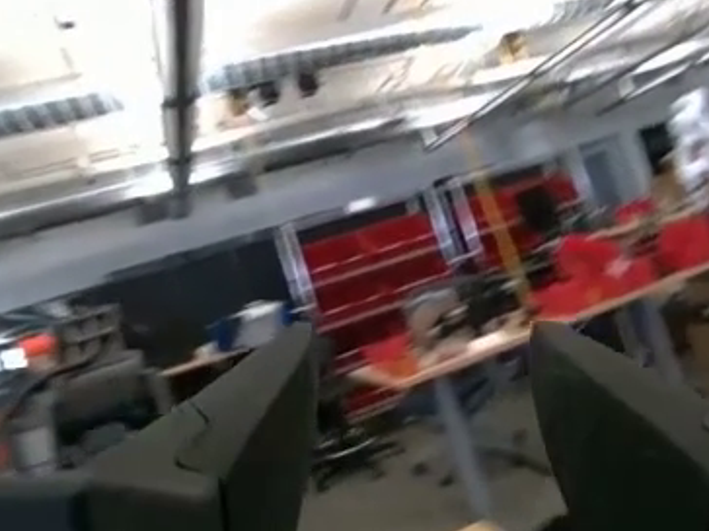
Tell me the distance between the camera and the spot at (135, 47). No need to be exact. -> 12 feet
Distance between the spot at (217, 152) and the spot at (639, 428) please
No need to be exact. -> 15 feet
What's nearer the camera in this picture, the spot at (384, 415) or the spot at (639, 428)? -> the spot at (639, 428)
